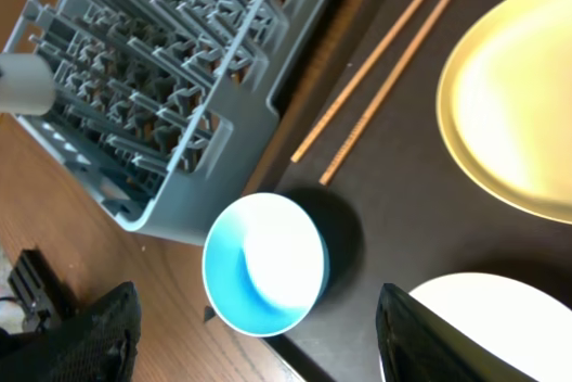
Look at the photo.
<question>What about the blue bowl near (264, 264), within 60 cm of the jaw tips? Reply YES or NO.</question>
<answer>YES</answer>
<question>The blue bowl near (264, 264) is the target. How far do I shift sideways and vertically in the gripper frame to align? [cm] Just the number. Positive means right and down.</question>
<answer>[1.0, 14.2]</answer>
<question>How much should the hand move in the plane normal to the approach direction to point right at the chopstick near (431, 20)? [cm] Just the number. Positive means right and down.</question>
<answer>[15.7, -7.6]</answer>
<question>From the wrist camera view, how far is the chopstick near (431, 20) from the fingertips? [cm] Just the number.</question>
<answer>32.5</answer>
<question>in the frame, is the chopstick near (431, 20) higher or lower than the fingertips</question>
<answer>higher</answer>
